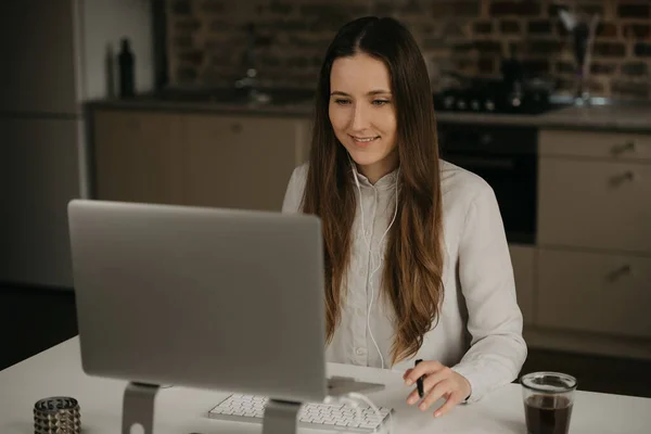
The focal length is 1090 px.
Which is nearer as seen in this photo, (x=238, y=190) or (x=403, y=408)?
(x=403, y=408)

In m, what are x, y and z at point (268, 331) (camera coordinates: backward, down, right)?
(-1.41, 0.15, -0.07)

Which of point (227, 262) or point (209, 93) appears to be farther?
point (209, 93)

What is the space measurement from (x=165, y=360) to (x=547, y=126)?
274 centimetres

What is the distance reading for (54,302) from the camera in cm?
486

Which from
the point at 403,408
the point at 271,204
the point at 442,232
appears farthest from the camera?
the point at 271,204

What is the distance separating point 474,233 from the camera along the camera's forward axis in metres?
2.12

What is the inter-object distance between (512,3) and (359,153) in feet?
8.71

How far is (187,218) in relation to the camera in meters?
1.42

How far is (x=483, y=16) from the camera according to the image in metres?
4.62

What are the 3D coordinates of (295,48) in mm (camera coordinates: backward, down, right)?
(-4992, -775, -137)

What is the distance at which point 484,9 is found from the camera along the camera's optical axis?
4609 mm

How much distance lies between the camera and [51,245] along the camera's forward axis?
4922mm

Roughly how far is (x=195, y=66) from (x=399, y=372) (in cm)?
348

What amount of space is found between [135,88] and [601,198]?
7.27 feet

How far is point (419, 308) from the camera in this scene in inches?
83.5

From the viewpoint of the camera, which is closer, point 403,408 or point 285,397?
point 285,397

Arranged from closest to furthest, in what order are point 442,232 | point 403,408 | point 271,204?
point 403,408
point 442,232
point 271,204

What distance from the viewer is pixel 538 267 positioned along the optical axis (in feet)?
13.5

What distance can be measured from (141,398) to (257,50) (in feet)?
12.0

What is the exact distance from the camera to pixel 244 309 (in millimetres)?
1422

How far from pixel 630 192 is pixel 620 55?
2.54ft

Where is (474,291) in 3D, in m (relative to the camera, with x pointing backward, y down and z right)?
(-2.09, 0.14, 0.29)
